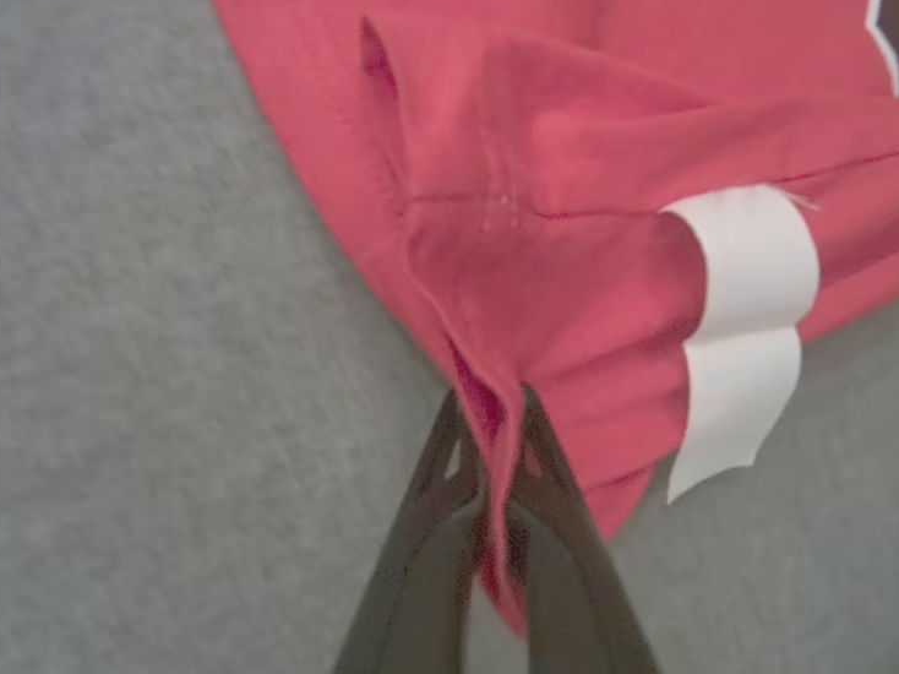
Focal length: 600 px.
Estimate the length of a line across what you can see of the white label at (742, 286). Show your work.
True size ~ 5.9 cm
Endpoints: (741, 188), (744, 467)
Apparent size = sqrt((744 - 741)**2 + (467 - 188)**2) = 279 px
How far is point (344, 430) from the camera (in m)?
0.109
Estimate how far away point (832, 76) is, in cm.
13.9
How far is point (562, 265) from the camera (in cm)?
10.9
